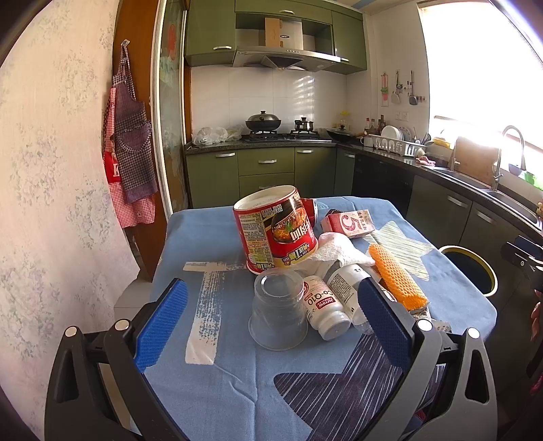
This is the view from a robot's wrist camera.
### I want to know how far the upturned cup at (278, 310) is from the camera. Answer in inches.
About 7.8 in.

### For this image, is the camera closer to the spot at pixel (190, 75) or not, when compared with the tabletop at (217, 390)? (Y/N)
N.

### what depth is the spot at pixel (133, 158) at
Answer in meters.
About 0.846 m.

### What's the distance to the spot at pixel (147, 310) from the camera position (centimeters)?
About 7.7 cm.

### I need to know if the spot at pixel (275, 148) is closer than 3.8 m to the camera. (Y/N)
Y.

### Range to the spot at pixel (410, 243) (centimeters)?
About 40.7 cm.

